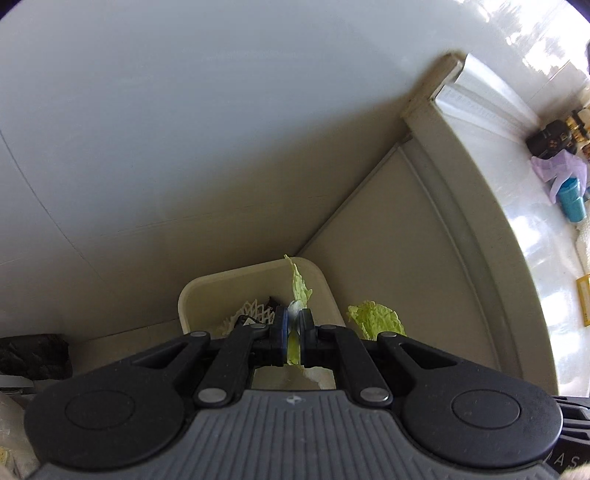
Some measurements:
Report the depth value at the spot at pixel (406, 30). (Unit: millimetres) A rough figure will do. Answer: 118
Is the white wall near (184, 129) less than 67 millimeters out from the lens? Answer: No
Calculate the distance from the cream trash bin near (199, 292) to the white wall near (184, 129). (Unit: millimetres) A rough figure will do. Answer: 223
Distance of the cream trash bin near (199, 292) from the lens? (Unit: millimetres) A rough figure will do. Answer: 328
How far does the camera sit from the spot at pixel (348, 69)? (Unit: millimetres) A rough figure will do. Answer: 144
